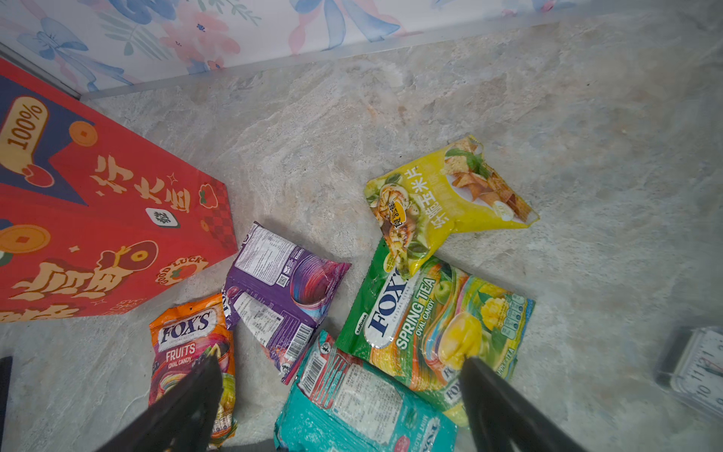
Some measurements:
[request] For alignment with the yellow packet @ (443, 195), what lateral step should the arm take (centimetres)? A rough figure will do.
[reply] 11 centimetres to the right
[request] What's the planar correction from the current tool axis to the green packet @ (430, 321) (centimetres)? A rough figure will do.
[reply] 9 centimetres to the right, then 10 centimetres down
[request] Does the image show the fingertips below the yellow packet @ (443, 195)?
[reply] yes
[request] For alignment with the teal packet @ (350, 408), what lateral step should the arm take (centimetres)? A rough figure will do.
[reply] 1 centimetre to the right
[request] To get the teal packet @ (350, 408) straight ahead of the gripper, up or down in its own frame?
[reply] down
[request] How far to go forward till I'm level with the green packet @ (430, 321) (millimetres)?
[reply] approx. 122 millimetres
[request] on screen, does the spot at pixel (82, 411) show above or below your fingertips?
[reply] below
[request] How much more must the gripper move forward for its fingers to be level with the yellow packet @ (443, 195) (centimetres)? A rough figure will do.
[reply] approx. 19 centimetres
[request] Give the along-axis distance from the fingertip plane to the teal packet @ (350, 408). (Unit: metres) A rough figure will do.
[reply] approx. 0.08 metres
